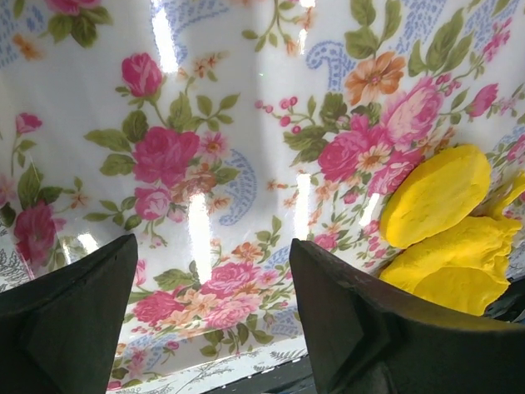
Question: Distance the end effector must still advance to come level with the irregular yellow dough at (x=461, y=258), in centimetres? Round it. Answer in a sentence.
Answer: It's 4 cm.

Question: Is the irregular yellow dough at (x=461, y=258) sitting left or right of the fingertips? Tell me briefly.
Answer: Confirmed: right.

